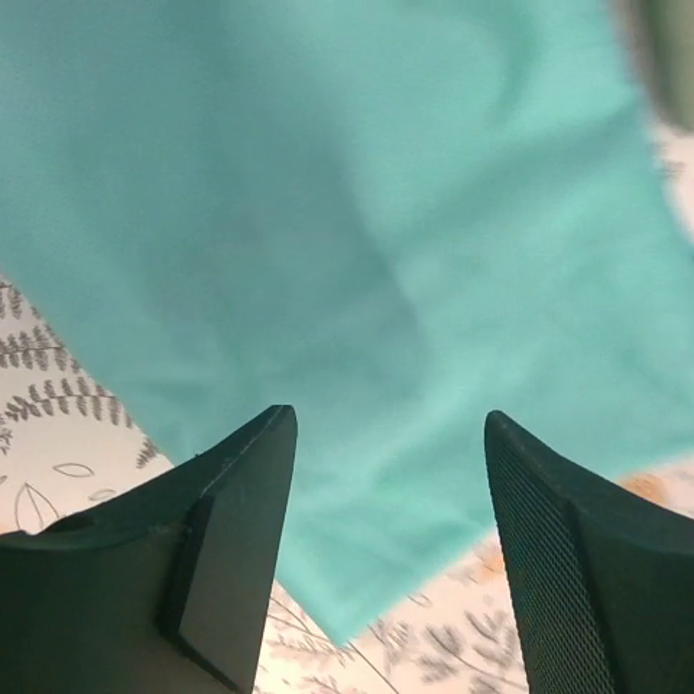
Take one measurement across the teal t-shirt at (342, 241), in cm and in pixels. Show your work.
Physical size ≈ 20.8 cm
Opposite edges: (71, 350), (651, 119)
Apparent size = √((651 - 71)² + (350 - 119)²) = 624 px
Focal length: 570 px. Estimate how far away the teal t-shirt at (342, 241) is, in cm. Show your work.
Distance from the camera = focal length · physical size / apparent size = 570 · 20.8 / 624 = 19.0 cm
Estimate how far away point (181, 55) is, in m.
0.17
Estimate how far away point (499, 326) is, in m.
0.20
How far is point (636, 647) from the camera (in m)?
0.06
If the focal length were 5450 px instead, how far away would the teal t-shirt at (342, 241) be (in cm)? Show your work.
Distance from the camera = focal length · physical size / apparent size = 5450 · 20.8 / 624 = 181.7 cm
